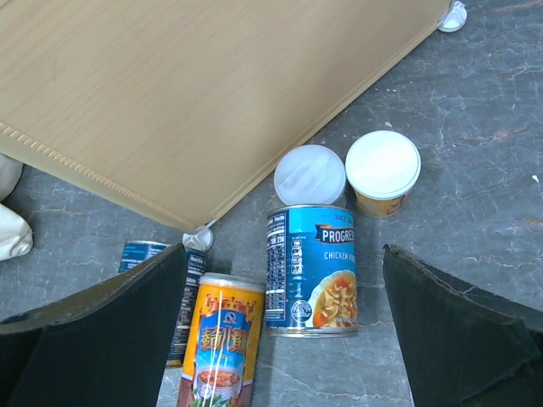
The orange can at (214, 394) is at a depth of 29.7 cm.
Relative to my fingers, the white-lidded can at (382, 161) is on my right.
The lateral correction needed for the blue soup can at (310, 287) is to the right.
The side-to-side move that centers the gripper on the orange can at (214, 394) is 6.0 cm left.
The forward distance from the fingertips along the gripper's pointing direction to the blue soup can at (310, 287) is 5.5 cm.
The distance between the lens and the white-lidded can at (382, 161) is 31.6 cm.
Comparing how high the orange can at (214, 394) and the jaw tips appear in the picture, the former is lower.
